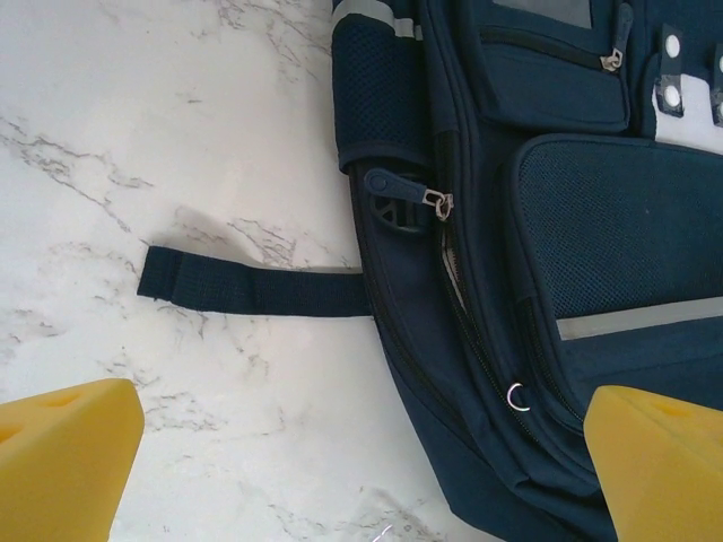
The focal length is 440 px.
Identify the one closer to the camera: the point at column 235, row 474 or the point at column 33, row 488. The point at column 33, row 488
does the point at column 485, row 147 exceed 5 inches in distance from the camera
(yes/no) Yes
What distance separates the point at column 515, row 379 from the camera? 7.9 inches
